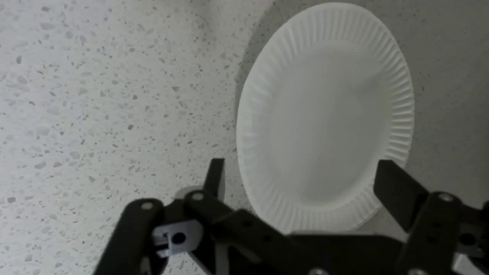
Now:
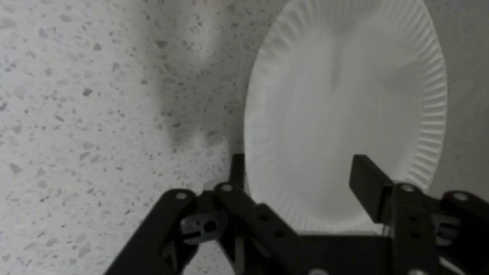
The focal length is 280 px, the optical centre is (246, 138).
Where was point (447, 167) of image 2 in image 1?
[425, 155]
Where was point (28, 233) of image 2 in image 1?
[100, 219]
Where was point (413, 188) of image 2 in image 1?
on the gripper
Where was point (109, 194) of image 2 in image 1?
[148, 192]
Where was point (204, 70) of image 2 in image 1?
[206, 102]
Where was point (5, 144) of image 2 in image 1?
[84, 165]
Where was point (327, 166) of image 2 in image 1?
[309, 162]
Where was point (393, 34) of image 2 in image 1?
[359, 52]
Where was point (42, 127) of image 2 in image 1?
[105, 153]
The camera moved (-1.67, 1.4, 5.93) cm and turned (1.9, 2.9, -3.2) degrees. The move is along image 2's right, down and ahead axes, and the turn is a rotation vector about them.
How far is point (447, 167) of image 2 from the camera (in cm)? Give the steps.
Same point in image 1: (425, 155)
Lens distortion: small
Corrected for the turn = (425, 155) rotated by (-1.9, -2.9, 3.2) degrees = (405, 173)
Disparity in x = 405 - 447 = -42 px
Pixels from centre = 405 - 246 = 159 px
Depth = (focal length * move right - pixels from centre * move ahead) / disparity = (280 * (-1.67) - 159 * 5.93) / (-42) = (-467.6 - 942.87) / (-42) = -1410.47 / (-42) = 33.6 cm
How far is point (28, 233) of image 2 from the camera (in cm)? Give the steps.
Same point in image 1: (100, 219)
Lens distortion: small
Corrected for the turn = (100, 219) rotated by (-1.9, -2.9, 3.2) degrees = (75, 223)
Disparity in x = 75 - 28 = 47 px
Pixels from centre = 75 - 246 = -171 px
Depth = (focal length * move right - pixels from centre * move ahead) / disparity = (280 * (-1.67) - (-171) * 5.93) / 47 = (-467.6 - (-1014.03)) / 47 = 546.43 / 47 = 11.6 cm
